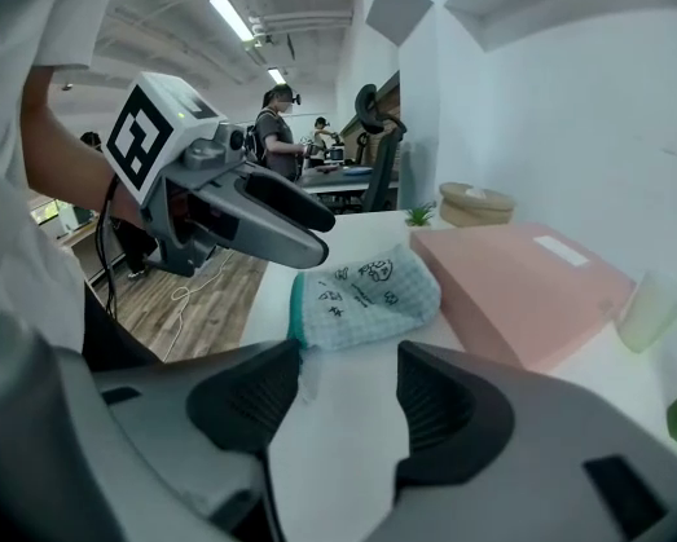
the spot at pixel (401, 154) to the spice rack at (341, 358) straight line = Spice rack not found.
deeper object, the spot at pixel (275, 384) vs the spot at pixel (435, 154) = The spot at pixel (435, 154).
camera depth of the pouch = 24.6 cm.
the spot at pixel (449, 136) z-depth = 50.4 cm.
